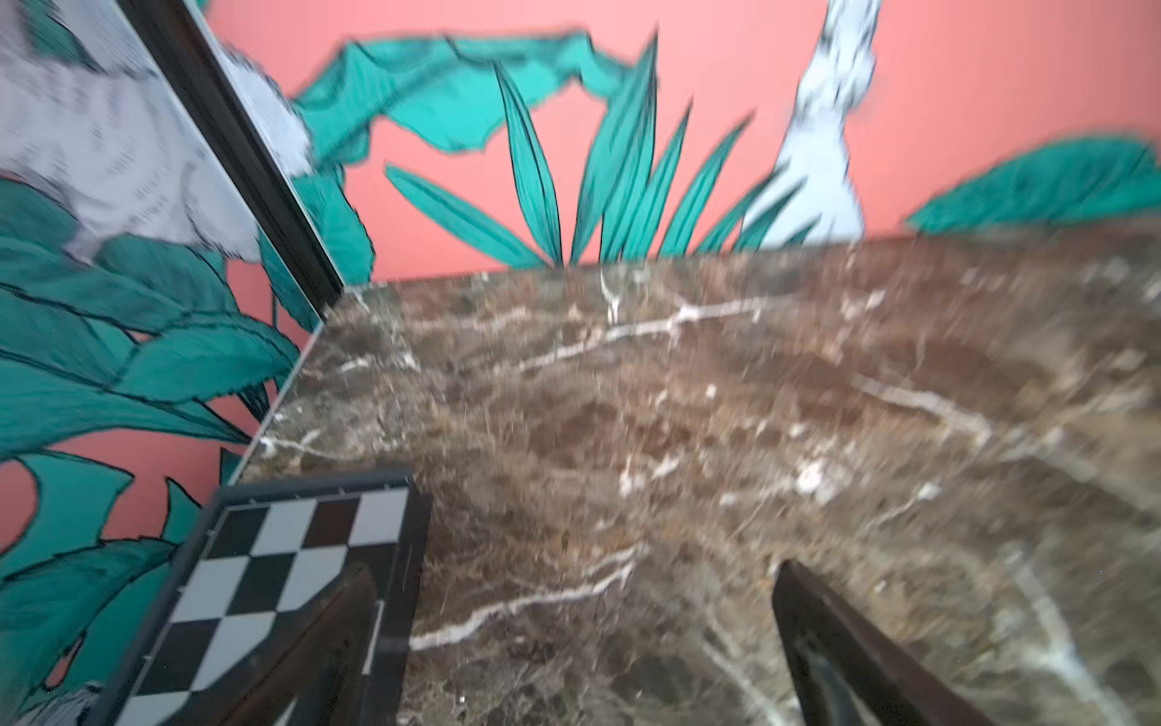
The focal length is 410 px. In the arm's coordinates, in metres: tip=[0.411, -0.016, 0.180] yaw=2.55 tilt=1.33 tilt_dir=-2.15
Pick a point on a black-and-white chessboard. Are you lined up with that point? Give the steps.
Black-and-white chessboard: at (276, 535)
Where the gripper would land, going straight down: (589, 721)
Error right in the image ≈ -0.171 m
Error up in the image ≈ 0.071 m
Image right, in the arm's axes = (cos(yaw), sin(yaw)) = (cos(2.55), sin(2.55)) = (-0.830, 0.558)
Image up, in the arm's axes = (-sin(yaw), cos(yaw)) = (-0.558, -0.830)
Move = error right · image right + error up · image up = -0.171 · (-0.830, 0.558) + 0.071 · (-0.558, -0.830) = (0.102, -0.154) m
Target = tip + move = (0.411, -0.016) + (0.102, -0.154) = (0.513, -0.170) m
Distance to move = √(0.102² + (-0.154)²) = 0.185 m
Lined up (within 0.02 m)? 0.185 ≥ 0.02, so no
